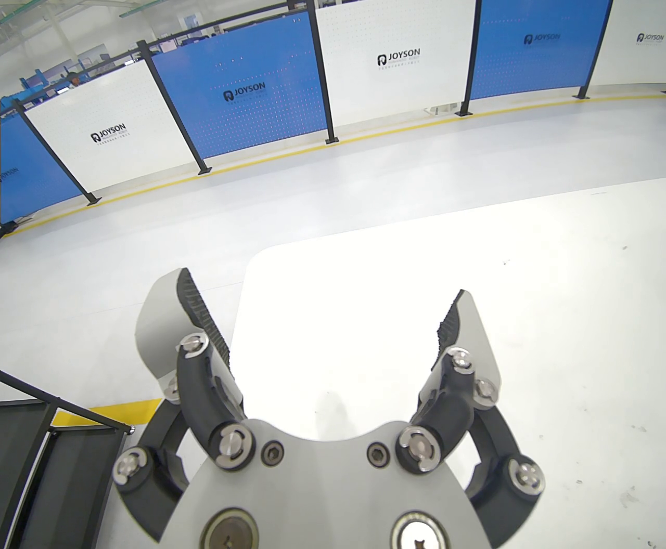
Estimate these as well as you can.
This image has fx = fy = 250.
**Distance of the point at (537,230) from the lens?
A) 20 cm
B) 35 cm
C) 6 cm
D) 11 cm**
B) 35 cm

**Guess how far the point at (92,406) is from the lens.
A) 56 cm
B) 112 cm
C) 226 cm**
B) 112 cm

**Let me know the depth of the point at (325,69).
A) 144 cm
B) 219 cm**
B) 219 cm

